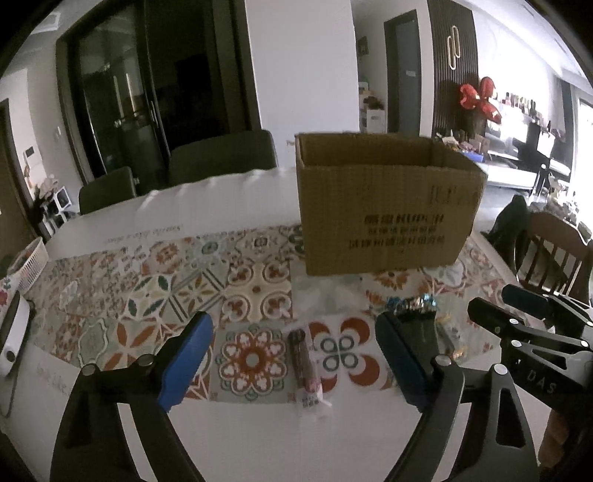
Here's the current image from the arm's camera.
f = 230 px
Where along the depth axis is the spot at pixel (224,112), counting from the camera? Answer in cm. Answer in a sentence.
From the lens, the spot at pixel (224,112) is about 127.4 cm away.
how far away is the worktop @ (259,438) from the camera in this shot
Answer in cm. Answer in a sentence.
Along the camera's viewing axis, the worktop @ (259,438) is 15.6 cm out.
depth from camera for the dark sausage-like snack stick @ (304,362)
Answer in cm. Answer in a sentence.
Measured from the camera, the dark sausage-like snack stick @ (304,362) is 20.0 cm away.
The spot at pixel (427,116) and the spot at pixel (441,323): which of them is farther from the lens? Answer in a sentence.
In this photo, of the spot at pixel (427,116) and the spot at pixel (441,323), the more distant one is the spot at pixel (427,116).
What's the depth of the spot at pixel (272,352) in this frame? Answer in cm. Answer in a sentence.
The camera depth at the spot at pixel (272,352) is 22.7 cm.
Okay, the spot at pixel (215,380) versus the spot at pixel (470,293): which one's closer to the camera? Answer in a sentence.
Between the spot at pixel (215,380) and the spot at pixel (470,293), the one that comes first in depth is the spot at pixel (215,380).
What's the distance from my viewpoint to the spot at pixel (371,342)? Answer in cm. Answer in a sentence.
From the lens, the spot at pixel (371,342) is about 22.2 cm away.
